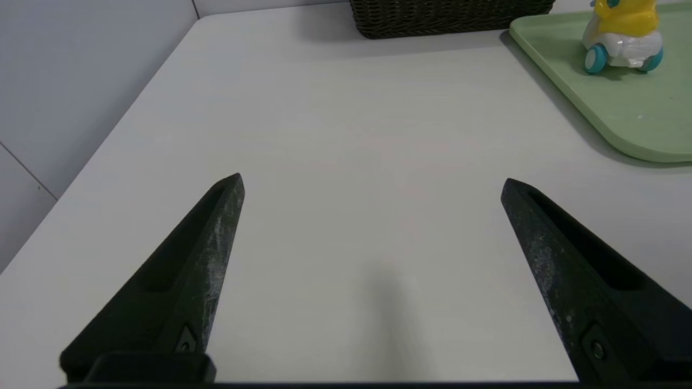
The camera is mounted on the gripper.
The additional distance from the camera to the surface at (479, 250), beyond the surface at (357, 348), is 34 millimeters.
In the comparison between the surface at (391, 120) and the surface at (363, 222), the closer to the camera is the surface at (363, 222).
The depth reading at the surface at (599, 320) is 74 millimeters.
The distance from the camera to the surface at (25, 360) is 180 millimeters.
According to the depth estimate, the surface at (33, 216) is 265 millimeters from the camera.
